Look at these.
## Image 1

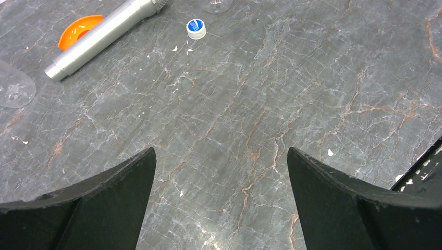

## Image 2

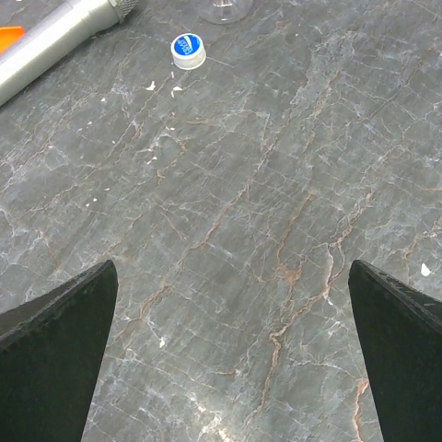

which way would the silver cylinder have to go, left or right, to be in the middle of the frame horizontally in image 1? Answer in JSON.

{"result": "right"}

